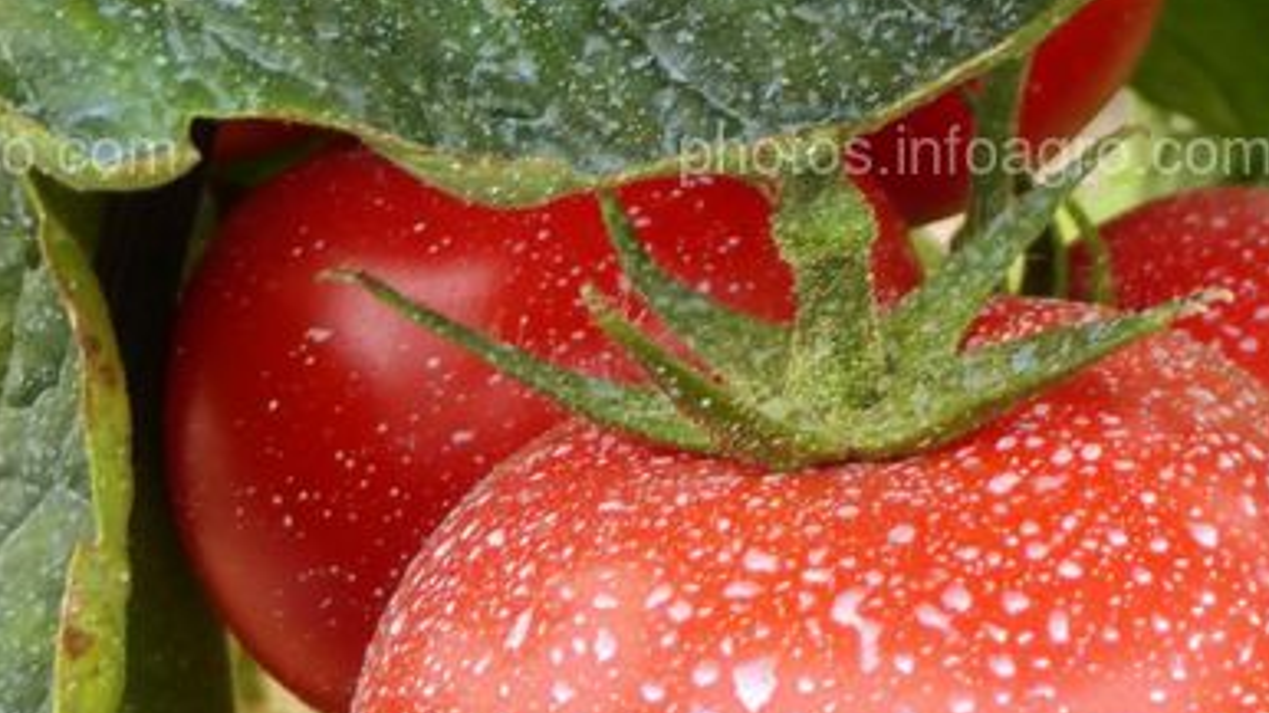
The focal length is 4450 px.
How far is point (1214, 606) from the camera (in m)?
0.322
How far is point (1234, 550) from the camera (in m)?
0.328
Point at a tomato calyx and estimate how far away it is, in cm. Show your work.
Pixel: (823, 333)
Edge pixels: (369, 290), (1175, 317)
Span in the image = √((1175 − 369)² + (317 − 290)²) = 806 px
Real span ≈ 6.1 cm
Distance from the camera = focal length × real span / span in the image = 4450 × 6.1 / 806 = 33.7 cm
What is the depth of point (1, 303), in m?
0.338
